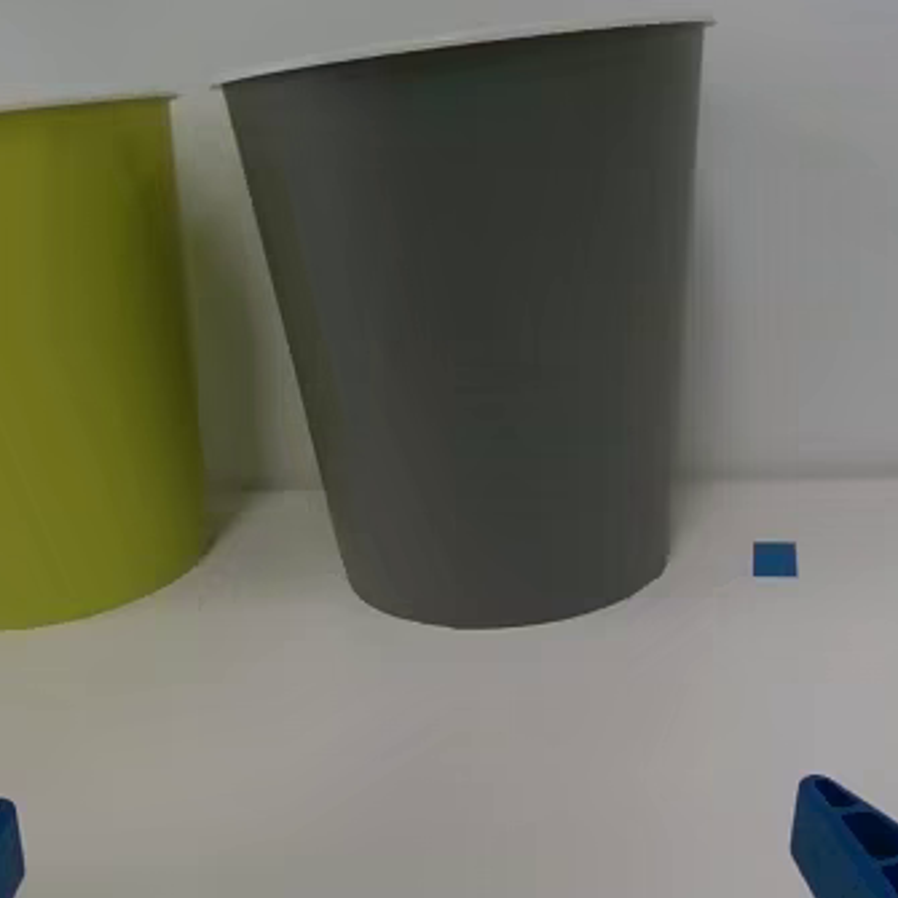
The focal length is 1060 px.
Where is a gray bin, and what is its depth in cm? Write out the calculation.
Position in the image: (481, 306)
Edges: (461, 44), (545, 620)
Size in pixels = √((545 − 461)² + (620 − 44)²) = 582 px
Real size ≈ 22.3 cm
Distance = focal length × real size / size in pixels = 1060 × 22.3 / 582 = 40.6 cm
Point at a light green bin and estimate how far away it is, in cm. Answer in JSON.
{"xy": [9, 355], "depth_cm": 44.9}
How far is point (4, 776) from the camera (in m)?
0.381
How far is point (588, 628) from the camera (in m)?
0.433
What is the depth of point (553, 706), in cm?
38.2
